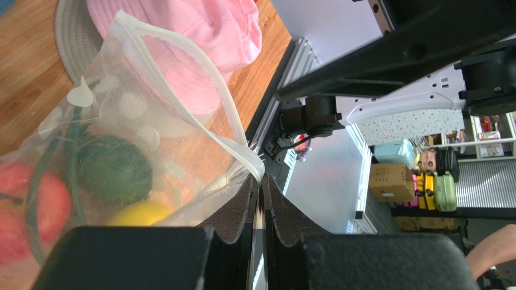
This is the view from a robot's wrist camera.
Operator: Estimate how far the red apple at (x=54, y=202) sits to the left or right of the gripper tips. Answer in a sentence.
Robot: The left/right gap between the gripper fingers and the red apple at (x=54, y=202) measures 20.9 centimeters left.
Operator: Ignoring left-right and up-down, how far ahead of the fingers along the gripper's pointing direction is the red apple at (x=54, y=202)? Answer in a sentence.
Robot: The red apple at (x=54, y=202) lies ahead of the gripper tips, along the gripper axis, by 4.2 centimeters.
